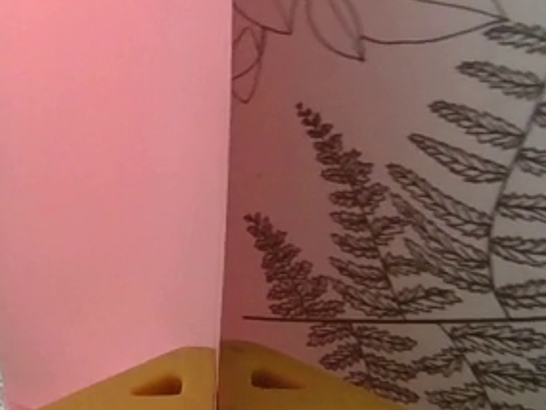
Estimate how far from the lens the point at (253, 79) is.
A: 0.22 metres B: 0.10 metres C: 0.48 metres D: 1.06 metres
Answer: B
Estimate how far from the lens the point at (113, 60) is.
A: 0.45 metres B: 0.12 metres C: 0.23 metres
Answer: B
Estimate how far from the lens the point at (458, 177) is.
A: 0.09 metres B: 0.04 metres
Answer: A
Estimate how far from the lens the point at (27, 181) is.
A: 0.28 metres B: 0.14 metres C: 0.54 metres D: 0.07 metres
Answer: B
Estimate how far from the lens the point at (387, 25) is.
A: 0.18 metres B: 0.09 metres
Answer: B
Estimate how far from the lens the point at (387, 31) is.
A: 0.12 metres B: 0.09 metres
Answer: B
